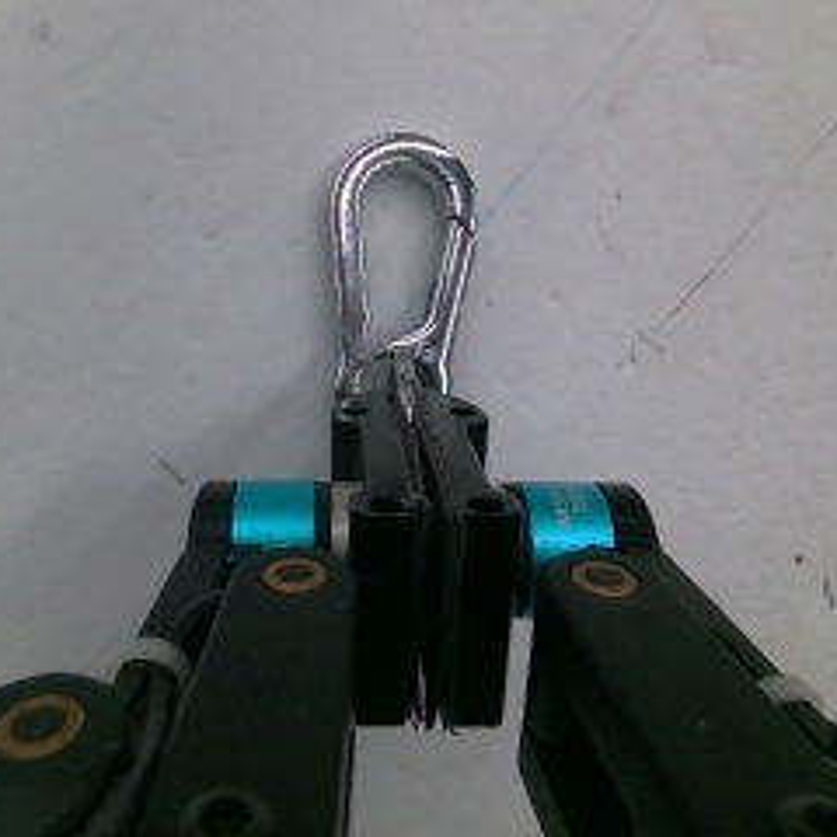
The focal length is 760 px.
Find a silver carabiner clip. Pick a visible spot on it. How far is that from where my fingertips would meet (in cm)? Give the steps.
Where the fingertips would meet: at (396, 461), depth ~ 11.2 cm
Silver carabiner clip: at (402, 151), depth ~ 11.8 cm
Ahead = object depth - fingertip depth = 11.8 - 11.2 = 0.6 cm
Right of the fingertips ~ 0.2 cm
Down from the fingertips ~ -4.8 cm
Distance = sqrt(ahead**2 + right**2 + down**2) = sqrt(0.6**2 + 0.2**2 + (-4.8)**2) = 4.8 cm
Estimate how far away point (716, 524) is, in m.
0.126
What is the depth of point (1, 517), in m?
0.114
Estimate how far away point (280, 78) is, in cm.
11.6
